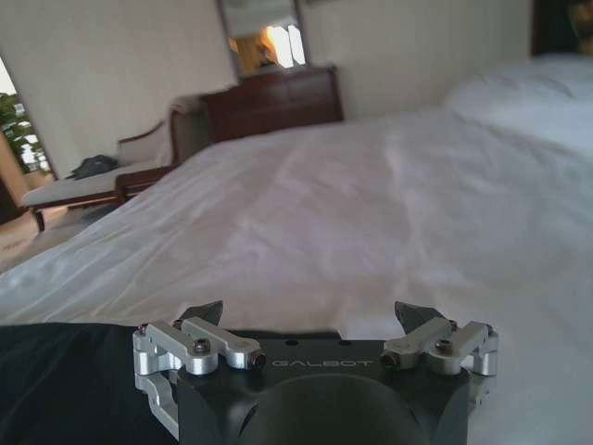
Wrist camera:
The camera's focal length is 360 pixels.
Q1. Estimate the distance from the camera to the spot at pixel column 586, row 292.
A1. 0.32 metres, roughly.

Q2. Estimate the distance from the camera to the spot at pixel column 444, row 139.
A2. 0.81 metres, roughly.

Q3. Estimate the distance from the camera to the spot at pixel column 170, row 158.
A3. 3.00 metres, roughly.

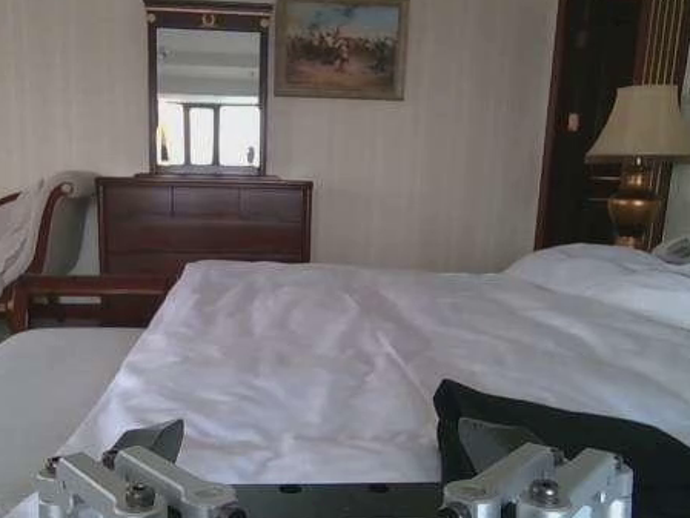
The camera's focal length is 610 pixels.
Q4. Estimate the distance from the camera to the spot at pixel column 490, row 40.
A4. 3.92 metres, roughly.

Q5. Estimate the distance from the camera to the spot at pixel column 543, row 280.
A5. 1.83 metres, roughly.

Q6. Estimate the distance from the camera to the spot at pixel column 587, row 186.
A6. 3.92 metres, roughly.

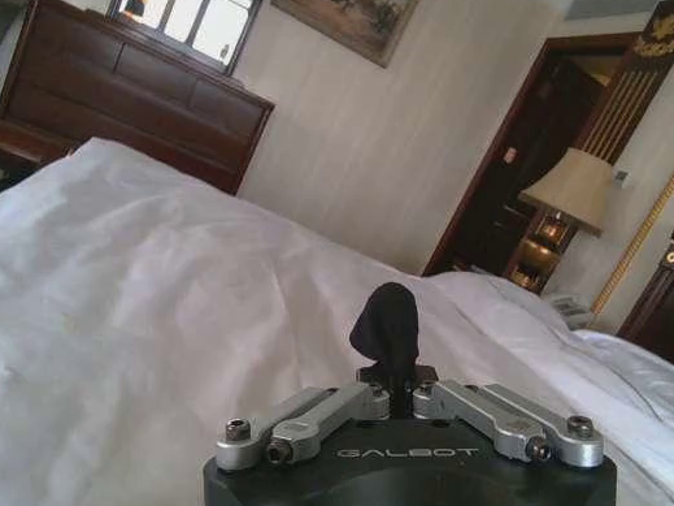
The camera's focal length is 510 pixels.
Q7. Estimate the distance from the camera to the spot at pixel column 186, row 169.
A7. 2.74 metres, roughly.

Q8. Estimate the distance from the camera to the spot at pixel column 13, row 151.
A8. 1.18 metres, roughly.

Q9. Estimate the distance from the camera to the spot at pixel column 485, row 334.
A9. 1.24 metres, roughly.

